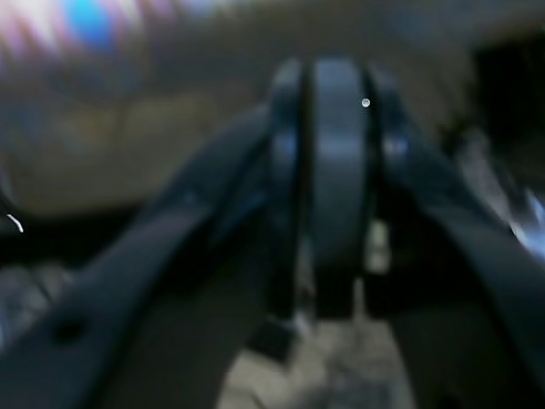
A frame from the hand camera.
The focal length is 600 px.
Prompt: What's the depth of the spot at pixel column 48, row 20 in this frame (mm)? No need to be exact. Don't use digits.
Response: One hundred fifty-seven millimetres.

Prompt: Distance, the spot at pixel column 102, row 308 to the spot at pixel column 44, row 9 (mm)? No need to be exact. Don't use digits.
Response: One hundred fifteen millimetres.

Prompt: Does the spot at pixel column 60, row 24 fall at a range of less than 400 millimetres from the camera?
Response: Yes.

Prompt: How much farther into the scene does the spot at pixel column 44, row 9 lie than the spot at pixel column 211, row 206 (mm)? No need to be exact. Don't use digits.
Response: Seventy-three millimetres.

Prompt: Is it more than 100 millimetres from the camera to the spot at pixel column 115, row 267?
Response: No.

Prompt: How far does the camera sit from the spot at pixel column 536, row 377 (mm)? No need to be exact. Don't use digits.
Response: Fifty-eight millimetres.

